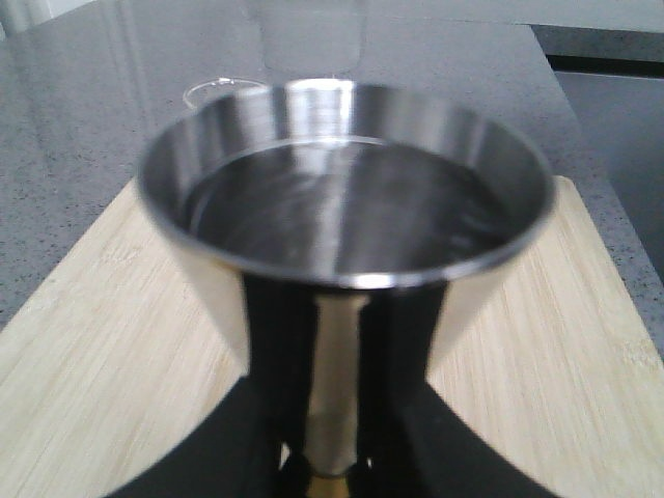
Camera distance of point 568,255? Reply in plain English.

The range from the camera to point 568,255 is 26.8 cm.

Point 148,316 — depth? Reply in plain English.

From the lens, point 148,316 is about 23.0 cm away.

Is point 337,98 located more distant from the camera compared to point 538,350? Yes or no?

No.

